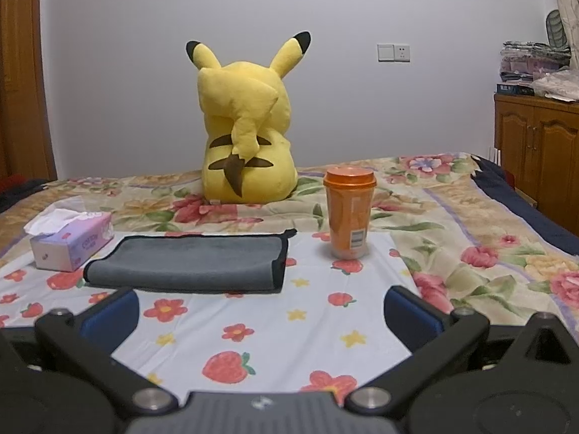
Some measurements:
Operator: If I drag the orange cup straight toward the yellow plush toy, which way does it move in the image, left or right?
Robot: left
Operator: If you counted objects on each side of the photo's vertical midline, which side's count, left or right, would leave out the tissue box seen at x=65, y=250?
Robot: right
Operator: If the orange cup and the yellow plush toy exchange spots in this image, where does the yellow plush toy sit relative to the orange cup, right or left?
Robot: right
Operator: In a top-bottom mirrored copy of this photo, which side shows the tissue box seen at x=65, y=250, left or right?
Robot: left
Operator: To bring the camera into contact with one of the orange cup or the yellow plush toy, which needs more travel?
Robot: the yellow plush toy
